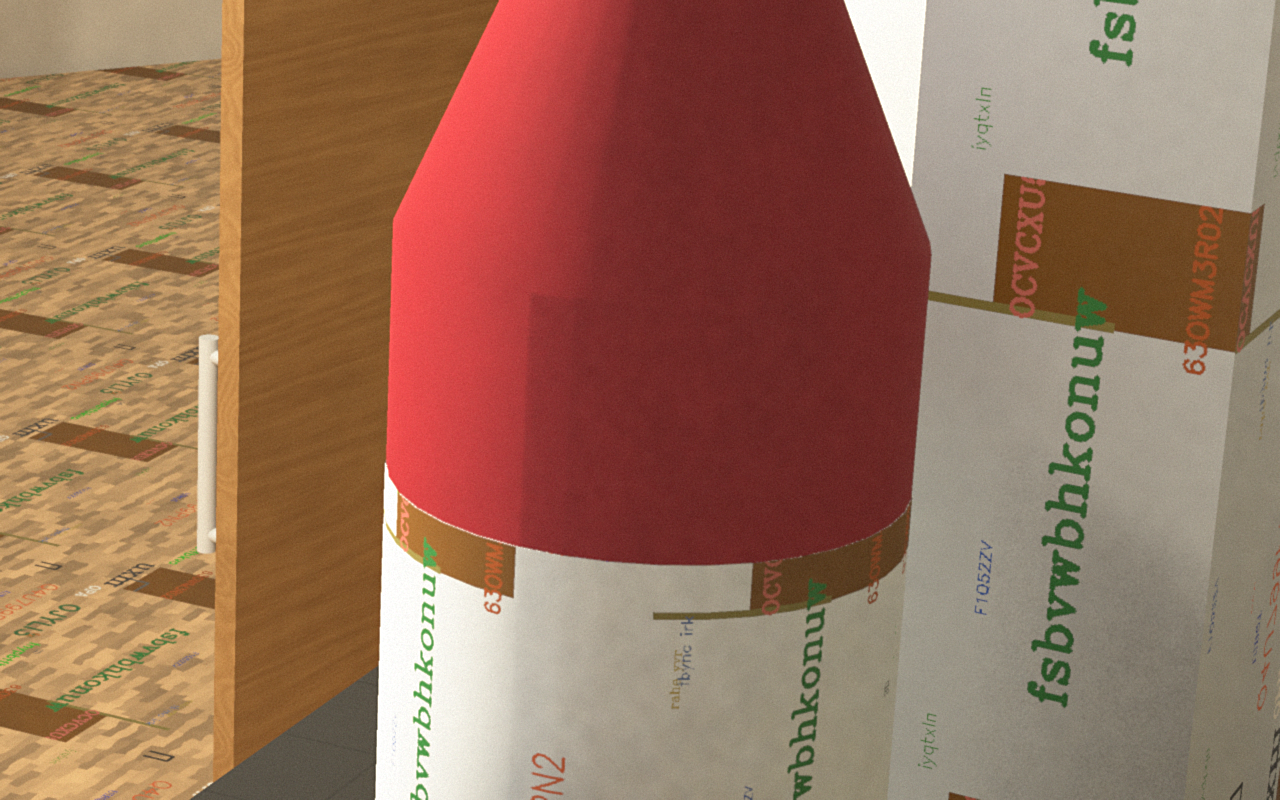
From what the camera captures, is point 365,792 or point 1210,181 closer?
point 1210,181

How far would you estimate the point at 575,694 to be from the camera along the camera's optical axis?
1.406ft

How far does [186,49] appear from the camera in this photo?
4.32 metres

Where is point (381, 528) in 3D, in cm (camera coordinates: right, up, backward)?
(-14.6, -7.2, -178.3)

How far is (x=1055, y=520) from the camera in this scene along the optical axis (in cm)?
48.2

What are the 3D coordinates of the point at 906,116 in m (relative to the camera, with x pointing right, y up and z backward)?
(0.072, 0.076, -0.851)

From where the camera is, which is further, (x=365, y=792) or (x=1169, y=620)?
(x=365, y=792)

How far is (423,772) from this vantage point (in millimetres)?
447

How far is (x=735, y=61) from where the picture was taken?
1.362ft

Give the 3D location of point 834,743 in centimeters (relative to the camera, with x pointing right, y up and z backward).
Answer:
(2.7, -4.8, -44.2)

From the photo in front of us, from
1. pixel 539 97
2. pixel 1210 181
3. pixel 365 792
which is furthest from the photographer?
pixel 365 792

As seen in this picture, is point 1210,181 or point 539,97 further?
point 1210,181

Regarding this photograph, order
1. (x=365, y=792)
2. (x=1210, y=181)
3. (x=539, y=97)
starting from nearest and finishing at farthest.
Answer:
(x=539, y=97) → (x=1210, y=181) → (x=365, y=792)

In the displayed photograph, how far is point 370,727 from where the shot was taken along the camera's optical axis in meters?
0.73

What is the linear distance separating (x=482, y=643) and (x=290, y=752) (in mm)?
296

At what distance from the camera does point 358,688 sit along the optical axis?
2.481ft

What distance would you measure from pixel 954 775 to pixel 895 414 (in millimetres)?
88

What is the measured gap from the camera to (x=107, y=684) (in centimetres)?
228.2

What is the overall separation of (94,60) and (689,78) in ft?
12.86

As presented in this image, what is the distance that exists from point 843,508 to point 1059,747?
3.22 inches

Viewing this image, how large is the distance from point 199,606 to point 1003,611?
1.99 m

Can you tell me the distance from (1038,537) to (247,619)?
1.24 meters

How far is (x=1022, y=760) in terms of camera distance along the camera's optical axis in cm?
49.5
